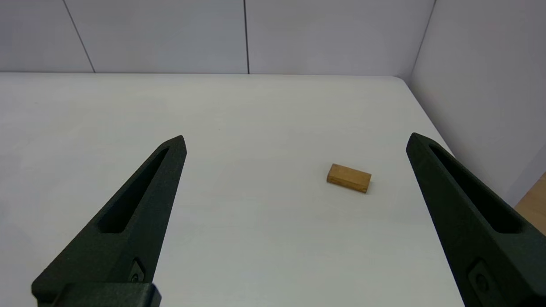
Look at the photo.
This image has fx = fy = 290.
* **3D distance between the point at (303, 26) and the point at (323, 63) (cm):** 9.9
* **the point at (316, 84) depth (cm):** 67.8
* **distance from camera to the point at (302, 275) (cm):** 31.6
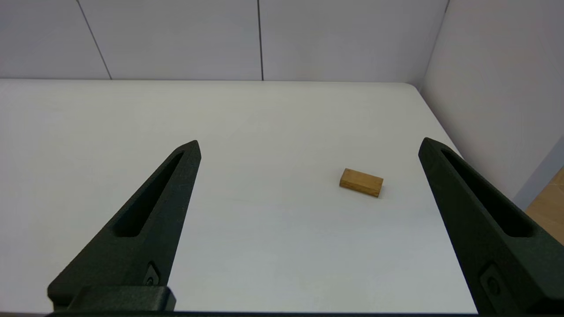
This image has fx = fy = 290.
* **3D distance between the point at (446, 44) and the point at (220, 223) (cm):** 57.2
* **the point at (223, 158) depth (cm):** 48.7
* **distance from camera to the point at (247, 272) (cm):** 32.4
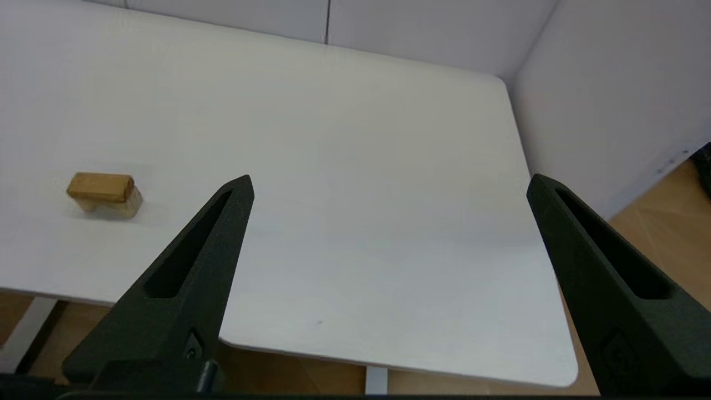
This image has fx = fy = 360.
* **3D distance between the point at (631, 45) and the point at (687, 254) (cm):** 141.8
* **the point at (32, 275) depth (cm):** 39.1
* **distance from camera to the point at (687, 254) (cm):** 138.8
